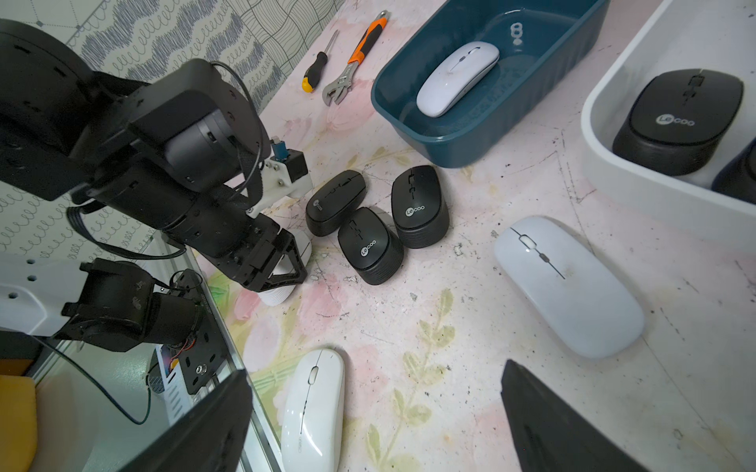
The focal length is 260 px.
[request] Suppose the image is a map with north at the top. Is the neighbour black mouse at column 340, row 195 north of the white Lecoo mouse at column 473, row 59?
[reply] no
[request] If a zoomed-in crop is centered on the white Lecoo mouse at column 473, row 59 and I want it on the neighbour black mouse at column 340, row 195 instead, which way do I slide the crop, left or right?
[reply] left
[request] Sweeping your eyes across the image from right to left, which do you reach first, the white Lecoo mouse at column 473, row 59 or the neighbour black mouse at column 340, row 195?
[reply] the white Lecoo mouse
